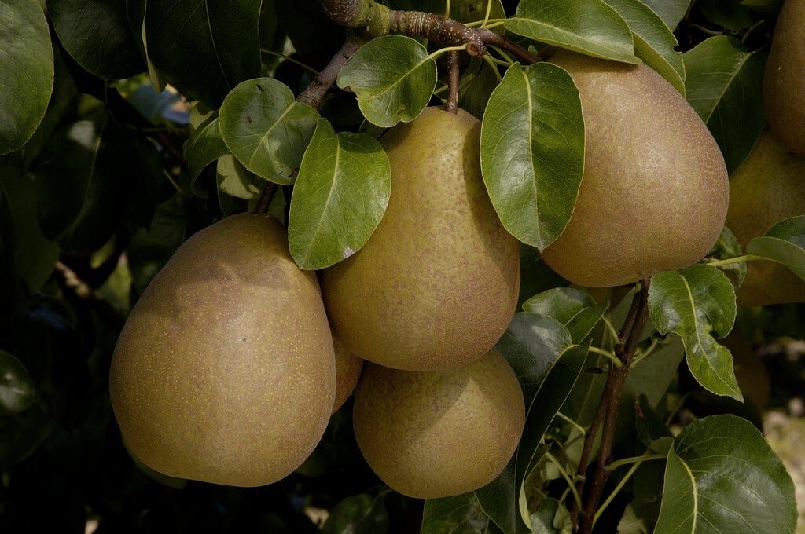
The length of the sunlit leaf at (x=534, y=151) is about 62 mm.
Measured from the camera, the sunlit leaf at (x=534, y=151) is 433 mm away.
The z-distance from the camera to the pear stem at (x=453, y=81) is 450 mm.
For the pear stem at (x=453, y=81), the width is 3 mm.
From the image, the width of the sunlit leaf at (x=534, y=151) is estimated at 35 mm.
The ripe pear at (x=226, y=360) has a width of 74 mm.
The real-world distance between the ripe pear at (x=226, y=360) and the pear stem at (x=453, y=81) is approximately 128 mm.
